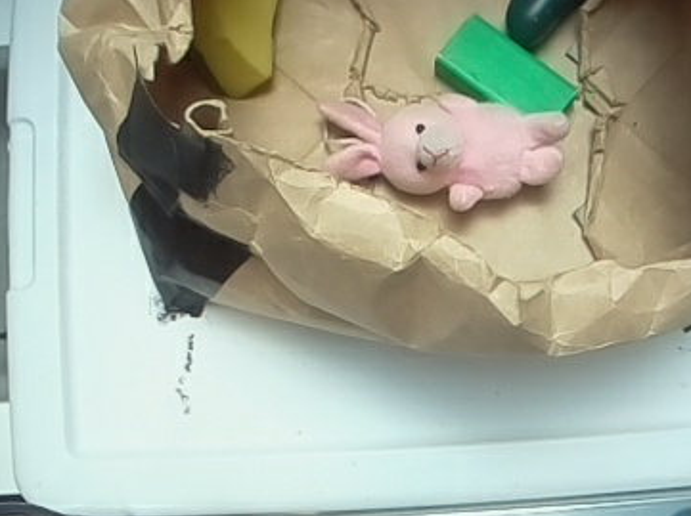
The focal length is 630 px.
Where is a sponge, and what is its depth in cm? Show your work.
Location: (502, 64)
Edges: (450, 41), (553, 114)
Size in the image = √((553 - 450)² + (114 - 41)²) = 126 px
True size ≈ 5.8 cm
Distance from the camera = focal length · true size / size in the image = 630 · 5.8 / 126 = 29.0 cm
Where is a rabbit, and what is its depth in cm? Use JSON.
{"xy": [445, 144], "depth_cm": 26.4}
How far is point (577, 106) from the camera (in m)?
0.287
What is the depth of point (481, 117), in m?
0.273
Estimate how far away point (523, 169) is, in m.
0.274
